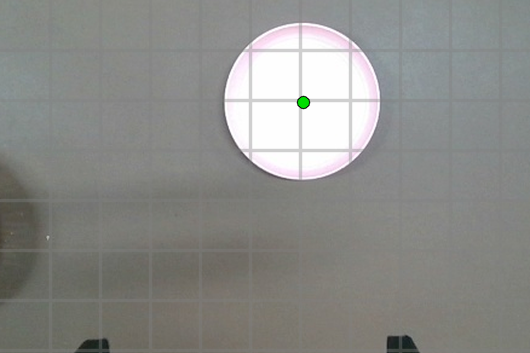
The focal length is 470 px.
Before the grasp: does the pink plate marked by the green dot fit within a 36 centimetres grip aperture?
yes
